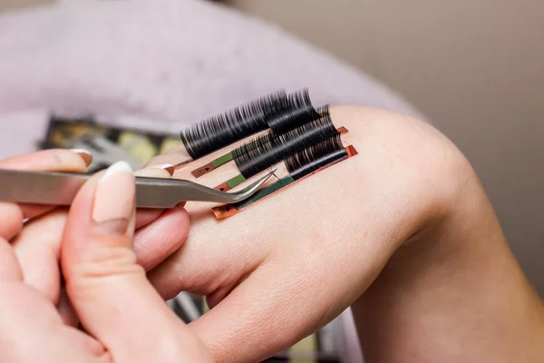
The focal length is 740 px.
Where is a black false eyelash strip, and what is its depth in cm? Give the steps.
Pixel: (250, 122)
Edge pixels: (183, 143), (310, 102)
Apparent size = sqrt((310 - 183)^2 + (143 - 102)^2) = 133 px
Physical size: about 4.3 cm
Depth = focal length * physical size / apparent size = 740 * 4.3 / 133 = 23.9 cm
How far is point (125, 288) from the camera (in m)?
0.18
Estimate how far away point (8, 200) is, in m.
0.18
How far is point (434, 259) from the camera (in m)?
0.24
